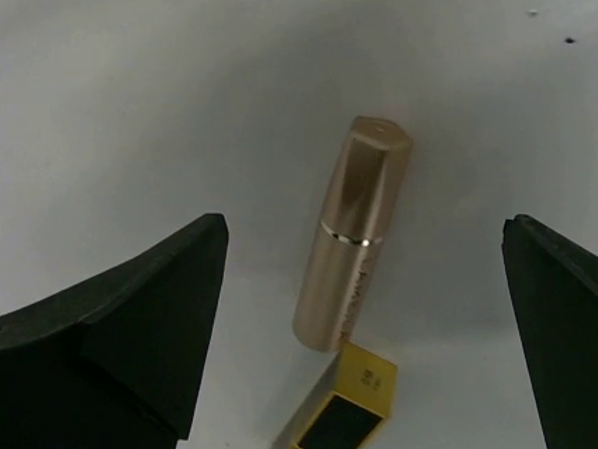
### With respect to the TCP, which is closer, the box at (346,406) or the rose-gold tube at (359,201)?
The rose-gold tube

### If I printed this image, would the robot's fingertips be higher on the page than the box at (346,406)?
Yes

